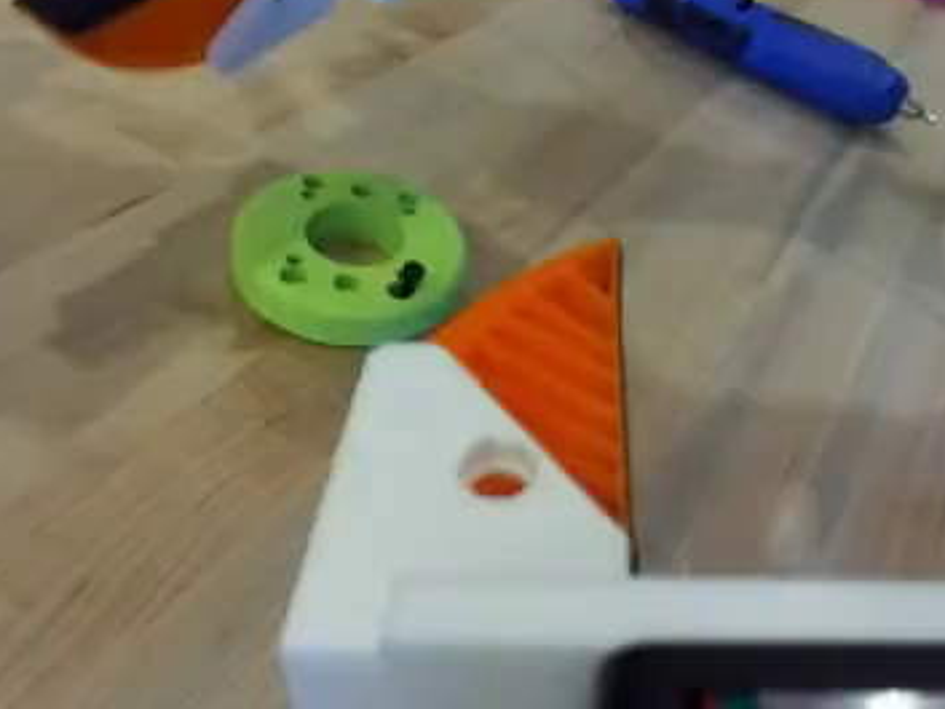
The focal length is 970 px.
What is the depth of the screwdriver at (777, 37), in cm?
60.6
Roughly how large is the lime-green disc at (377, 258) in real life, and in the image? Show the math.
Actual size ≈ 8.5 cm
Edge pixels: (234, 258), (464, 258)
Apparent size = 464 - 234 = 230 px
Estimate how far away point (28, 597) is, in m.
0.262
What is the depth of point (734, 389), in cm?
40.4
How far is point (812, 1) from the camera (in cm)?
77.6
